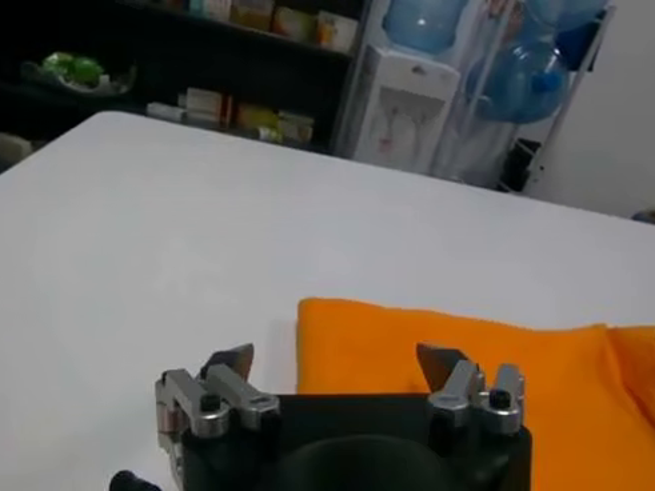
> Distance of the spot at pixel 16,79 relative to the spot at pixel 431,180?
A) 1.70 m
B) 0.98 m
A)
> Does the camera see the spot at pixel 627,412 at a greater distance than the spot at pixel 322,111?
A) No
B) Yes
A)
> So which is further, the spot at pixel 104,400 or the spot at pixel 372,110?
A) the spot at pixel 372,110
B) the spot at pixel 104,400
A)
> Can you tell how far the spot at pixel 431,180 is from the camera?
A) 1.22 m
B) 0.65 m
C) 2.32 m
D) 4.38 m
B)
